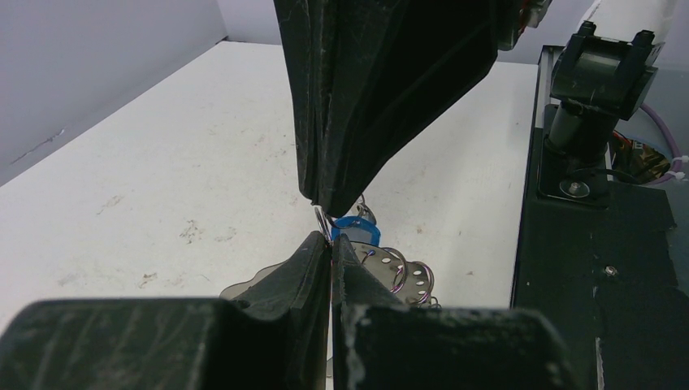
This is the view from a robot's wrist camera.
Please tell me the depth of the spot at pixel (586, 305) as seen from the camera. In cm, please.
30.4
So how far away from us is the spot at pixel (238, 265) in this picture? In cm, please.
37.5
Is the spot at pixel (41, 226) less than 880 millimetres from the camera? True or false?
True.
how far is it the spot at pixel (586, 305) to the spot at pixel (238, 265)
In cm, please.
33.3
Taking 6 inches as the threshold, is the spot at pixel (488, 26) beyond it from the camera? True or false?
False.
